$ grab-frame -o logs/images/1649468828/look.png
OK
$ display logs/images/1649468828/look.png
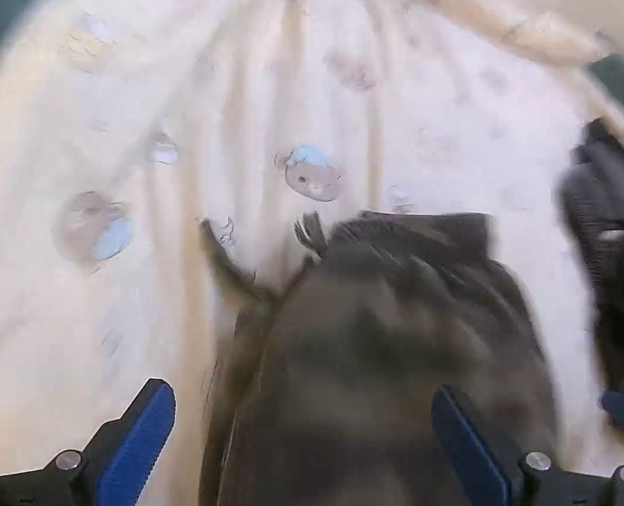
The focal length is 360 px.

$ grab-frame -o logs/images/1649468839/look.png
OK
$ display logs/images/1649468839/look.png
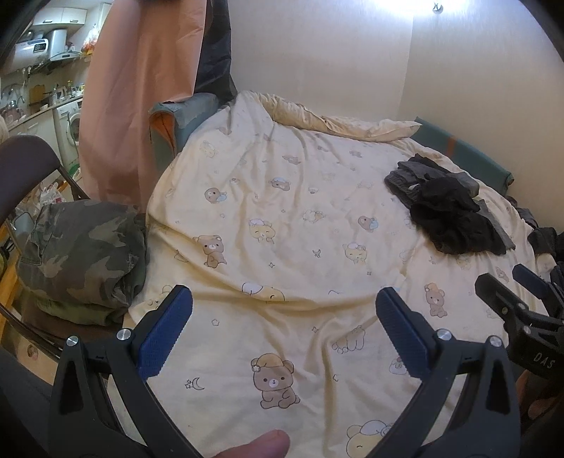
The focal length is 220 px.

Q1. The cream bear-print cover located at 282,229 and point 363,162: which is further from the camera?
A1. Point 363,162, I'd say.

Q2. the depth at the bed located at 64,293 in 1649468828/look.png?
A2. The depth is 16.8 centimeters.

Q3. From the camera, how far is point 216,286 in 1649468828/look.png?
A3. 21.0 centimeters from the camera.

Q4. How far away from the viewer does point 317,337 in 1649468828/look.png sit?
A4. Point 317,337 in 1649468828/look.png sits about 17.6 centimeters away.

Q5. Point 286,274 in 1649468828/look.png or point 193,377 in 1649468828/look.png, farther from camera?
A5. Point 286,274 in 1649468828/look.png sits farther back.

